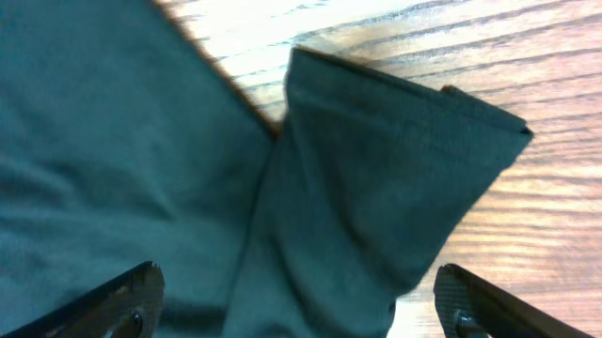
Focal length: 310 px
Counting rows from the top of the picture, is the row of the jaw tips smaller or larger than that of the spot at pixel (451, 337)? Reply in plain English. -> The row number is smaller for the jaw tips.
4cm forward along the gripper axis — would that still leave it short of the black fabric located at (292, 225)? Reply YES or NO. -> YES.
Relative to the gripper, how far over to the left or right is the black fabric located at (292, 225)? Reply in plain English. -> Best guess: 0.3cm left.
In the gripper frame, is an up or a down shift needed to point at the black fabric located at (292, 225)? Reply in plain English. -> You'd move down.
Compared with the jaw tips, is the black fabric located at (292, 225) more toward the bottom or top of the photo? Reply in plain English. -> The black fabric located at (292, 225) is closer to the top edge than the jaw tips.
